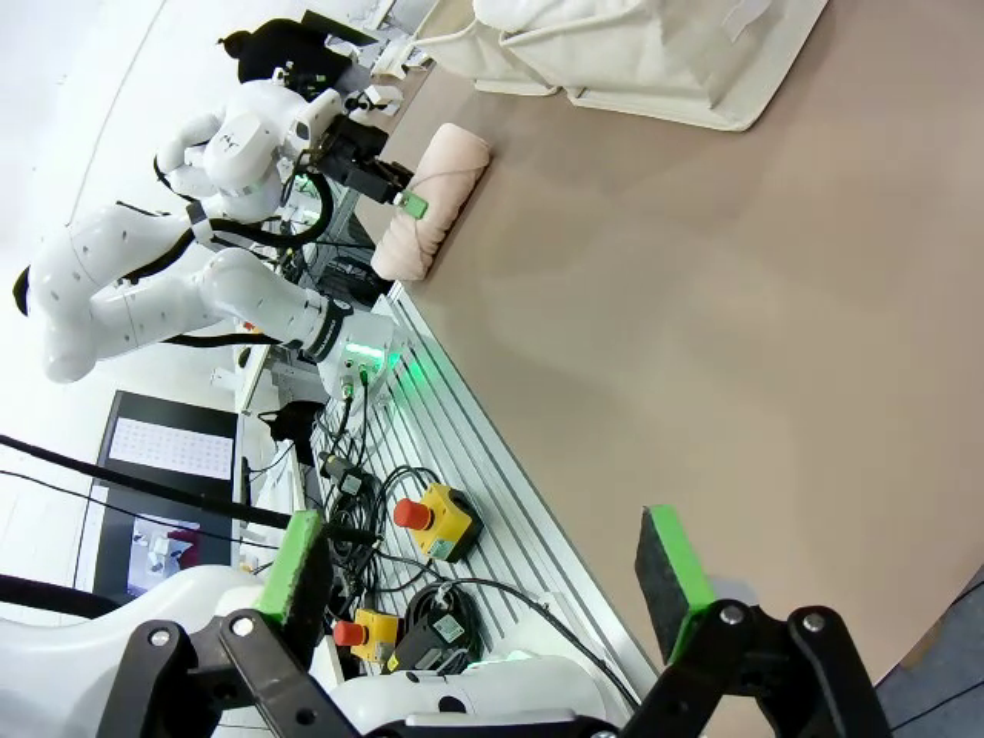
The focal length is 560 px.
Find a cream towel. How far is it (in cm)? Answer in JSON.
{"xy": [435, 199], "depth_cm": 67.5}
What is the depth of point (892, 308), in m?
0.254
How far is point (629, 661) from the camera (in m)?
0.475
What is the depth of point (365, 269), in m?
2.430
